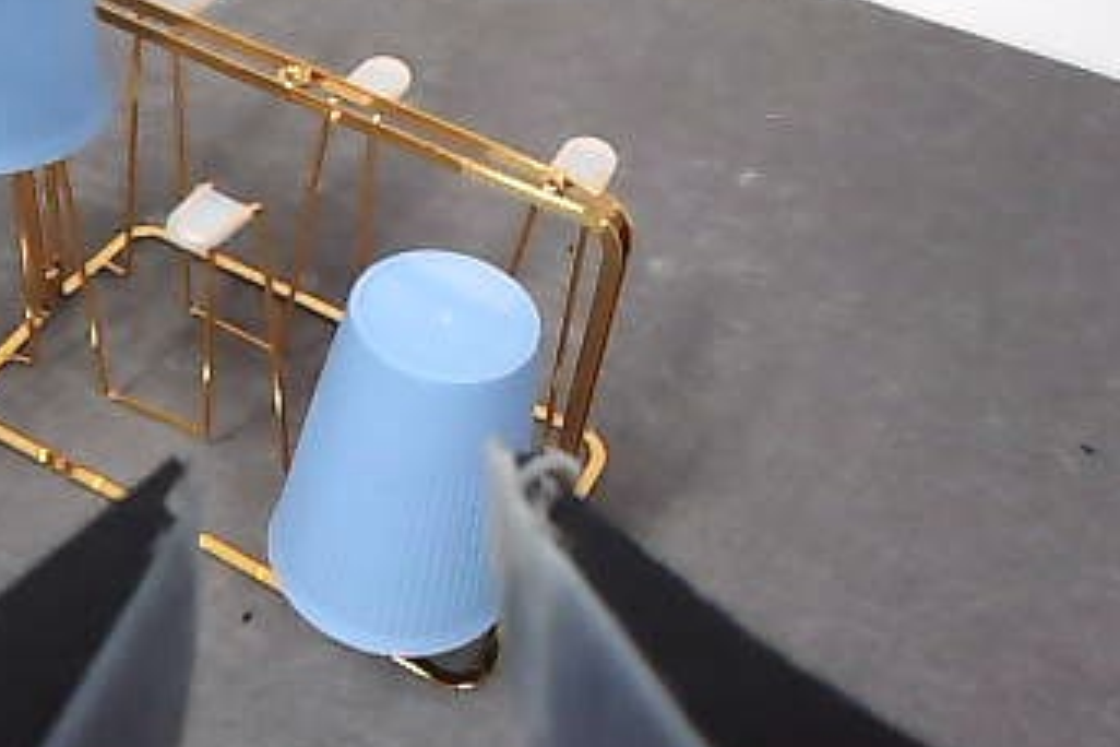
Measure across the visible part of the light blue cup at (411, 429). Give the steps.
Actual span: about 12.6 cm
Endpoints: (367, 650), (448, 252)
Span in pixels = sqrt((448 - 367)^2 + (650 - 252)^2) = 406 px
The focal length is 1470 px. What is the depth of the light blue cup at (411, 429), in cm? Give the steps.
Distance from the camera = focal length * actual span / span in pixels = 1470 * 12.6 / 406 = 45.6 cm
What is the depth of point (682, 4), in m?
0.80
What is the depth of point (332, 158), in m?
0.68
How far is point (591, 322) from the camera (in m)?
0.45
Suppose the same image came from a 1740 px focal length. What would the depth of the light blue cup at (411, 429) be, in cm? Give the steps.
Distance from the camera = focal length * actual span / span in pixels = 1740 * 12.6 / 406 = 54.0 cm
